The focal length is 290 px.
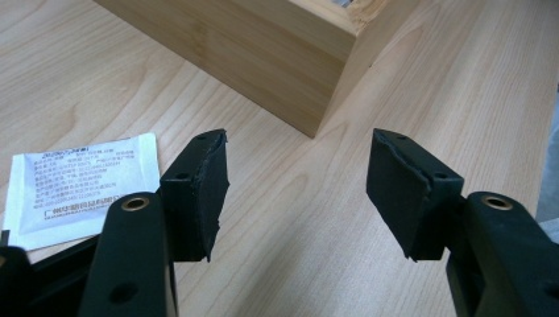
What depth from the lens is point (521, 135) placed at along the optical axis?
0.20m

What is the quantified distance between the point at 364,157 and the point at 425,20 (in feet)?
0.57

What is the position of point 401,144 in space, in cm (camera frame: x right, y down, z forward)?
(3.8, -0.4, 8.9)

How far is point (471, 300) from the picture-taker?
2.48 inches

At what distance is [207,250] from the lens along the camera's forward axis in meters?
0.08

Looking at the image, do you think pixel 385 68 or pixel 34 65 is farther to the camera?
pixel 385 68

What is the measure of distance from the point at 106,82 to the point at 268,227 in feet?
0.44

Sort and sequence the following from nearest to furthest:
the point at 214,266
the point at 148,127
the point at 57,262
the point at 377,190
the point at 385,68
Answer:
1. the point at 57,262
2. the point at 377,190
3. the point at 214,266
4. the point at 148,127
5. the point at 385,68

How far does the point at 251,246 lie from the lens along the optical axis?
0.458 ft

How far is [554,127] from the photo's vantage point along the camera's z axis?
0.21 metres

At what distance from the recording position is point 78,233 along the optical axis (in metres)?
0.13

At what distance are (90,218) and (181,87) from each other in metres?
0.09

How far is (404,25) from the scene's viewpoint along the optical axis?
9.90 inches

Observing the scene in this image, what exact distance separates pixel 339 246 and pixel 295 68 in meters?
0.09

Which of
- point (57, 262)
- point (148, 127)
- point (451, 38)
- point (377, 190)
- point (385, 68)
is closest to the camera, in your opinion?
point (57, 262)

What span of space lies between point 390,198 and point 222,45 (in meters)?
0.13

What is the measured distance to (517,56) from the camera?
0.25 m

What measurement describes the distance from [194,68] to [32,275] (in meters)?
0.16

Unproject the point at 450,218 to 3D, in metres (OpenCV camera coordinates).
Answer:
(0.044, 0.016, 0.073)

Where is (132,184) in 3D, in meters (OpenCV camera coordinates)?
(-0.073, 0.013, 0.143)

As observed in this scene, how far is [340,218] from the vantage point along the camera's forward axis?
15.3 centimetres

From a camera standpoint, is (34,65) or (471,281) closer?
(471,281)

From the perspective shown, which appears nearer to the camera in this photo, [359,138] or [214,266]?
[214,266]
